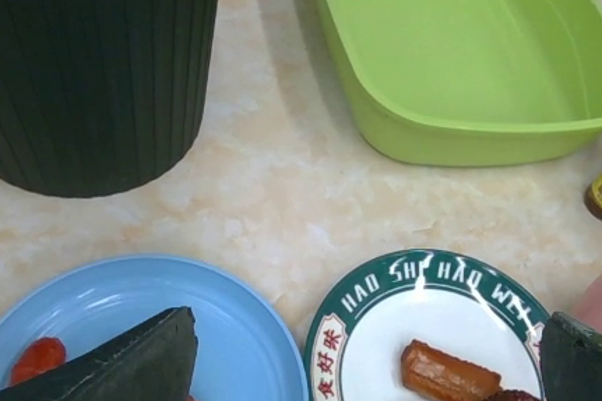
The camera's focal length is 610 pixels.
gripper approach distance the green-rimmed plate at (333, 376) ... 11.4 cm
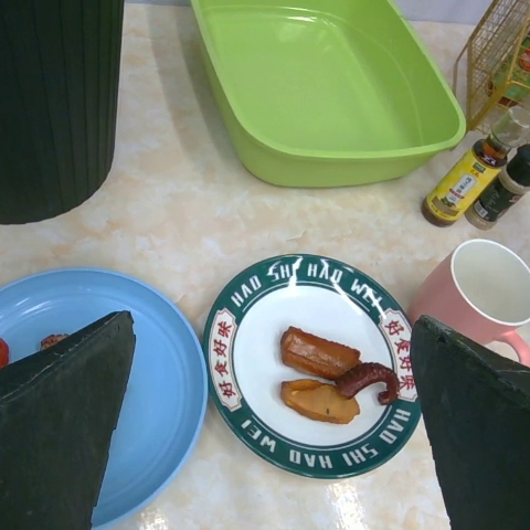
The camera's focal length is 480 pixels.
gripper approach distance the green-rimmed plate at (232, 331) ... 14.2 cm
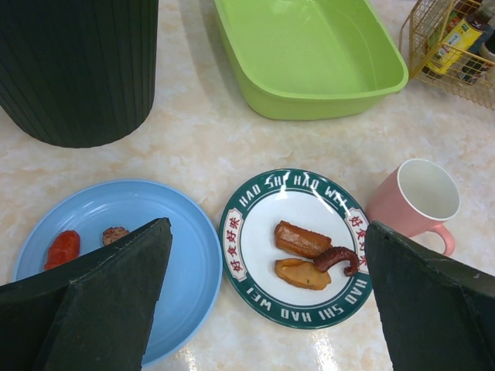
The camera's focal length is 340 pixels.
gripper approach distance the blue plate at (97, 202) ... 14.5 cm
